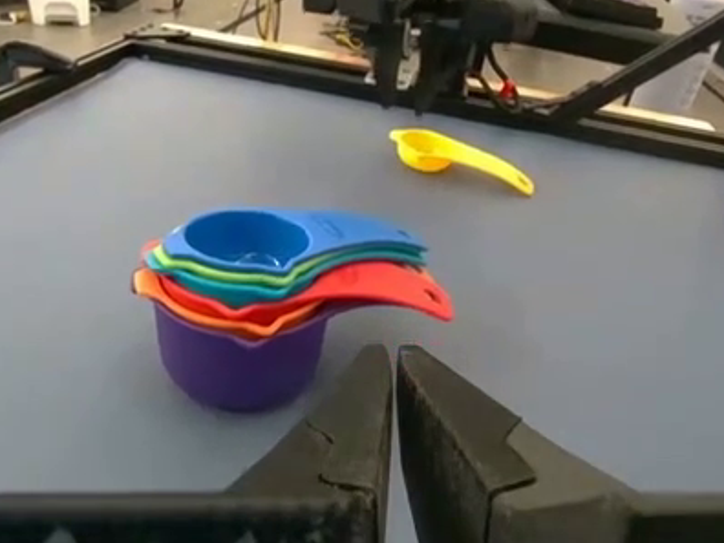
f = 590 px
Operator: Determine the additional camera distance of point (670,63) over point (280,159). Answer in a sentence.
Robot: Point (670,63) is 10.4 cm farther back.
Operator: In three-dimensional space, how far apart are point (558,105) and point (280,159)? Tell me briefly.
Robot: Around 32.9 cm, point to point.
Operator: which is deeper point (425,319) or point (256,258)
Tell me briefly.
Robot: Farther: point (425,319)
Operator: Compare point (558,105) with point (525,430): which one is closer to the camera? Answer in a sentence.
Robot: The nearer one is point (525,430).
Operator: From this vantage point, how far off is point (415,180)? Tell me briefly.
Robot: Approximately 50.4 cm.
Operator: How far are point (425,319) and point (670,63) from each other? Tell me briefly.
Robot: Around 44.2 cm.
